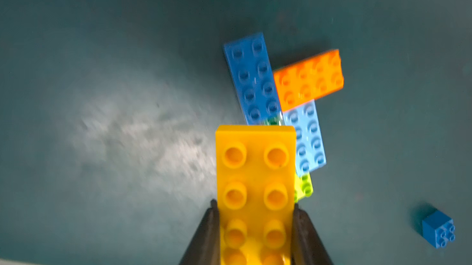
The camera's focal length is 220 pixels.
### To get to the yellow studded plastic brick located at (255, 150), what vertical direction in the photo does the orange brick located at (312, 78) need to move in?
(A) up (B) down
(B)

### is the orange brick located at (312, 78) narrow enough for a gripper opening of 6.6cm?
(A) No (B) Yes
(B)

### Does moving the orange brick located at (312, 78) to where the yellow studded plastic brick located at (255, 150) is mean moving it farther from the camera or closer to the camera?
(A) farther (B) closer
(B)

